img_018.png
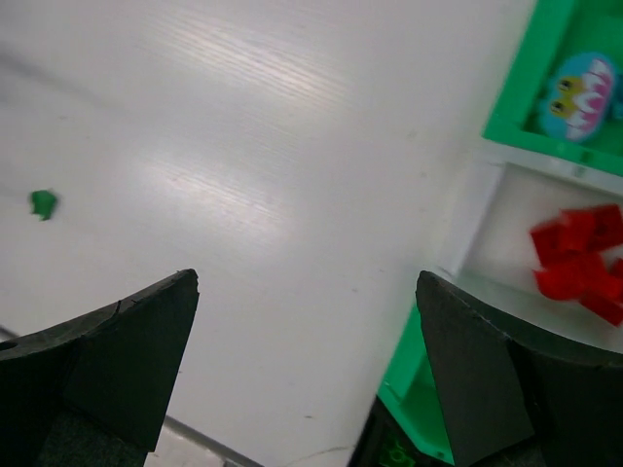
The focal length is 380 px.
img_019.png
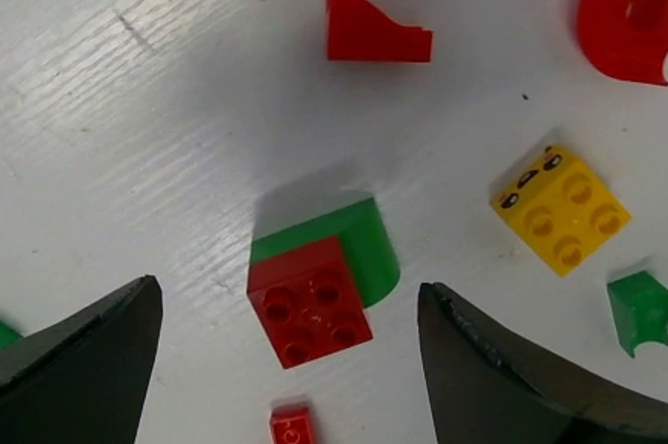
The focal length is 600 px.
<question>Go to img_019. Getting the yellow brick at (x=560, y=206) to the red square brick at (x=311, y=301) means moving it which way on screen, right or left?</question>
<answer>left</answer>
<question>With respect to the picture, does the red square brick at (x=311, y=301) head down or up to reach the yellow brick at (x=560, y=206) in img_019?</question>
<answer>up</answer>
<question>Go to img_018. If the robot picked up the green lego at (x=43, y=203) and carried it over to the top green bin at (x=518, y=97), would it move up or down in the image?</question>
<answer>up</answer>
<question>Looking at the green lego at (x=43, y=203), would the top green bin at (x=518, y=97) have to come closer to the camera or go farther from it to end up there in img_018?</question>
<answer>farther</answer>
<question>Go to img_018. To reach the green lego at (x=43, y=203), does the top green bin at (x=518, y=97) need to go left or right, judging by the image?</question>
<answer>left</answer>
